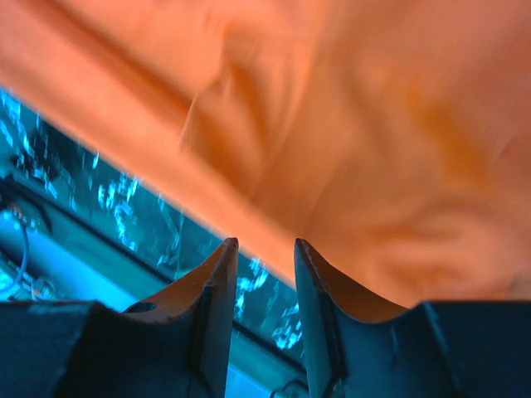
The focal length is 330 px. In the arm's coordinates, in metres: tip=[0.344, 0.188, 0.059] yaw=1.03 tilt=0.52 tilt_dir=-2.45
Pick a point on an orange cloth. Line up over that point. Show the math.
Orange cloth: pixel (358, 128)
Spot straight below the gripper: (306, 187)
Offset right in the image ≈ 0.022 m
Offset up in the image ≈ 0.043 m
Image right, in the arm's axes = (cos(yaw), sin(yaw)) = (cos(1.03), sin(1.03)) = (0.515, 0.857)
Image up, in the arm's axes = (-sin(yaw), cos(yaw)) = (-0.857, 0.515)
Move = offset right × image right + offset up × image up = 0.022 × (0.515, 0.857) + 0.043 × (-0.857, 0.515) = (-0.026, 0.041) m
Target = tip + move = (0.344, 0.188) + (-0.026, 0.041) = (0.318, 0.229) m
Length of the move = √((-0.026)² + 0.041²) = 0.049 m
Lined up to begin with (within 0.02 m)? 0.049 ≥ 0.02, so no
